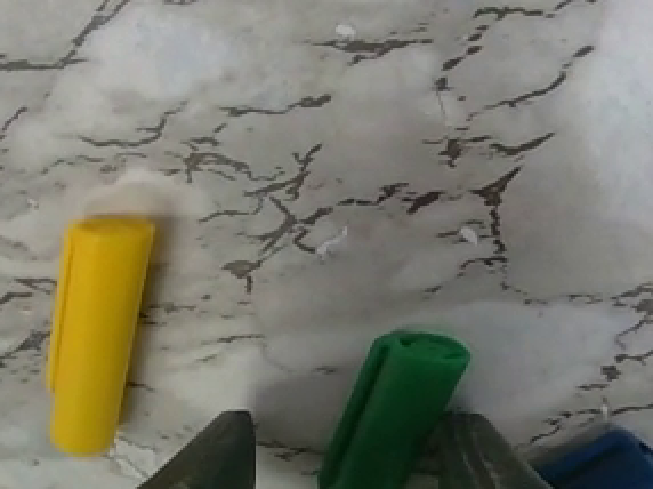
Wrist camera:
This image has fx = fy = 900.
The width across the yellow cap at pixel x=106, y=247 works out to 1.3 cm.
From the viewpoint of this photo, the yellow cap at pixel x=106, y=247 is 13.6 cm away.
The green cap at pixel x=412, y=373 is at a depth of 14.0 cm.
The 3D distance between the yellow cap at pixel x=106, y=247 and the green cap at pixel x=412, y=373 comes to 5.0 cm.
